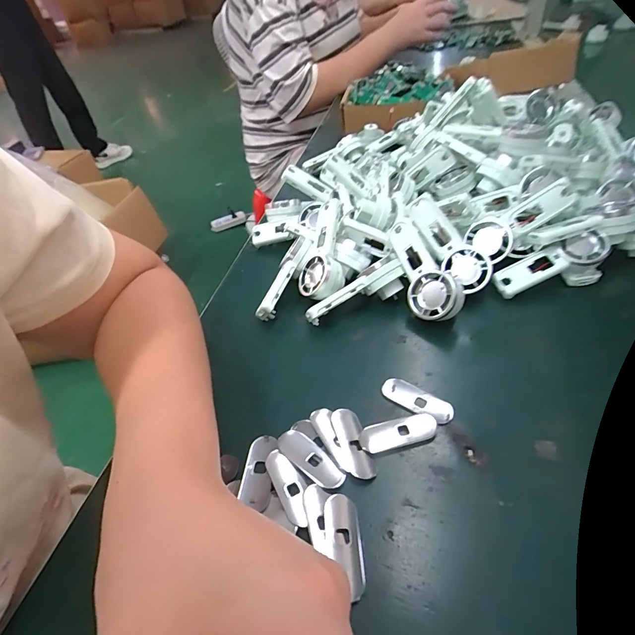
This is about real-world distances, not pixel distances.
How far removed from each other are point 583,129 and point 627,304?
22.0 cm

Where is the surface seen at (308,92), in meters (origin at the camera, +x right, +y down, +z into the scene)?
(-0.017, -0.440, 0.750)

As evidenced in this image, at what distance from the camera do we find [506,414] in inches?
9.98

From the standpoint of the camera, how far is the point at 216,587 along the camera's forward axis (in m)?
0.104

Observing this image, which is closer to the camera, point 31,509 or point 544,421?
point 31,509

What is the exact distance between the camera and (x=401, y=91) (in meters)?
0.578

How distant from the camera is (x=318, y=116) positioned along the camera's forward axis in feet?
2.956

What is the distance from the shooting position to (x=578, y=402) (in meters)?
0.252

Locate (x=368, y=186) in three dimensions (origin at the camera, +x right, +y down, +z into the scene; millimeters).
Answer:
(56, -144, 421)

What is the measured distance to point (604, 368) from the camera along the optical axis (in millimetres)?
269

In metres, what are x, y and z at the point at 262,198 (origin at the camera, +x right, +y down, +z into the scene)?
(-0.161, -0.346, 1.115)

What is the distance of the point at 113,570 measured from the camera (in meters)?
0.119

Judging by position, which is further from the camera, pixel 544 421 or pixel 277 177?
pixel 277 177

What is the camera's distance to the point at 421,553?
0.669 ft

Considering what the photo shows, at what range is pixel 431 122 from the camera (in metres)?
0.429

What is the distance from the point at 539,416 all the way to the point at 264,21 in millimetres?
820

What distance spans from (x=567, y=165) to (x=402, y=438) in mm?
301

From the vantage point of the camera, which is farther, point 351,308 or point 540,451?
point 351,308

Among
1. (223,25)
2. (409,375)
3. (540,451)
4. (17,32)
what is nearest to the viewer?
(540,451)

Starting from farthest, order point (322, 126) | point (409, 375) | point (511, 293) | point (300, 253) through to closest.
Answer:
point (322, 126)
point (300, 253)
point (511, 293)
point (409, 375)

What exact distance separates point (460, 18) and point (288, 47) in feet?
2.367

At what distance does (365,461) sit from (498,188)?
272mm
